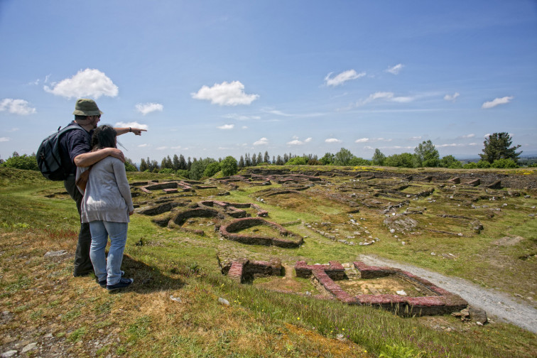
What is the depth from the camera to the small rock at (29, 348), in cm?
224.7
